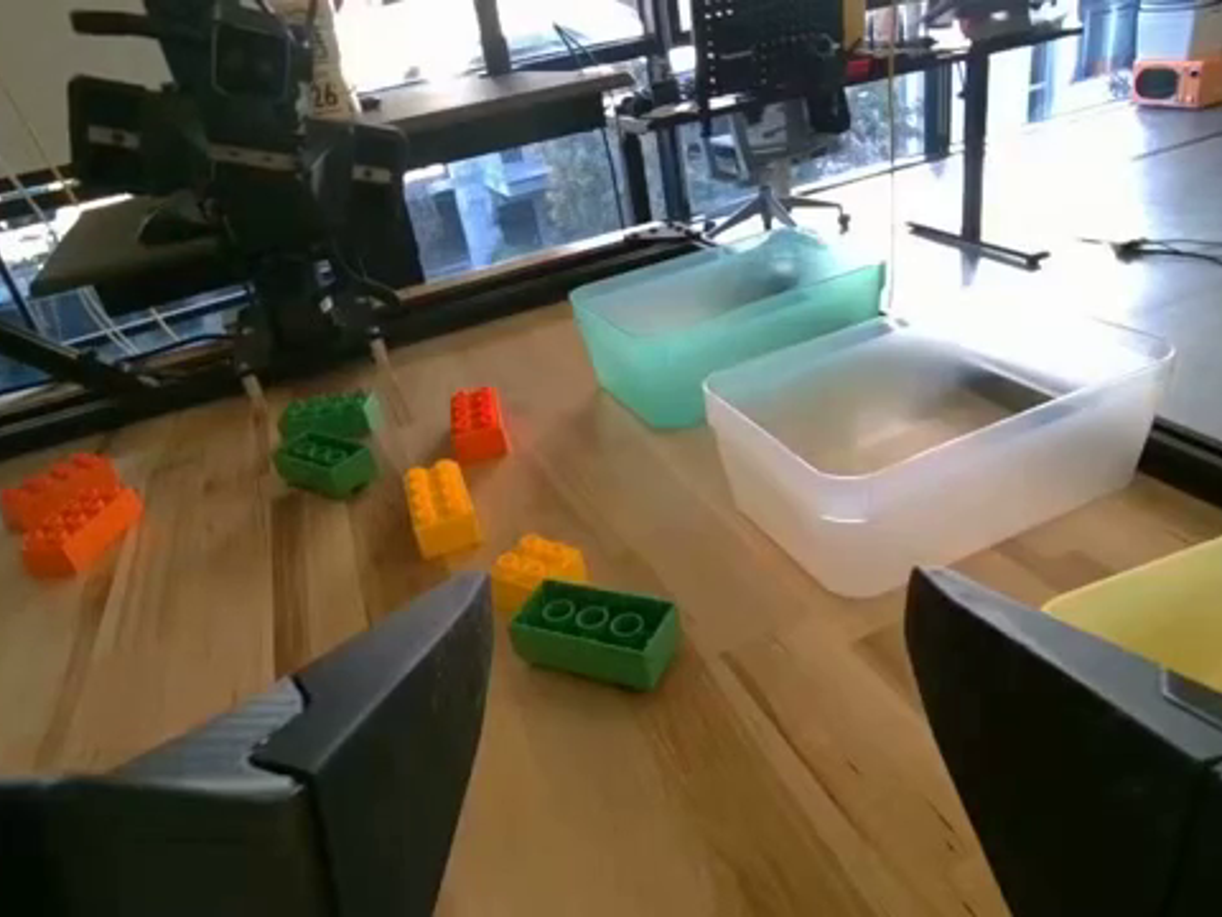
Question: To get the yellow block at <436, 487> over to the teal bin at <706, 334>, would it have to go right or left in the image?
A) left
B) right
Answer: B

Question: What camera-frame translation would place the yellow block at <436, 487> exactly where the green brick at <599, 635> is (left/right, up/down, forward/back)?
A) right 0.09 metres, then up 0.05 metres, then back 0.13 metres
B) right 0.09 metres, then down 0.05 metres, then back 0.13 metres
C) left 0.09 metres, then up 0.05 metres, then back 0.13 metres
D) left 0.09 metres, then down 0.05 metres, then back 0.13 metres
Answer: B

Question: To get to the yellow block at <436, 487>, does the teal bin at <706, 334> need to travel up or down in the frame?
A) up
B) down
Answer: B

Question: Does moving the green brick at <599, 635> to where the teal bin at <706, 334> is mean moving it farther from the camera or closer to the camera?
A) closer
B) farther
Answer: B

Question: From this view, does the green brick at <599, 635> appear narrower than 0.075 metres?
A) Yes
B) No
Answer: A

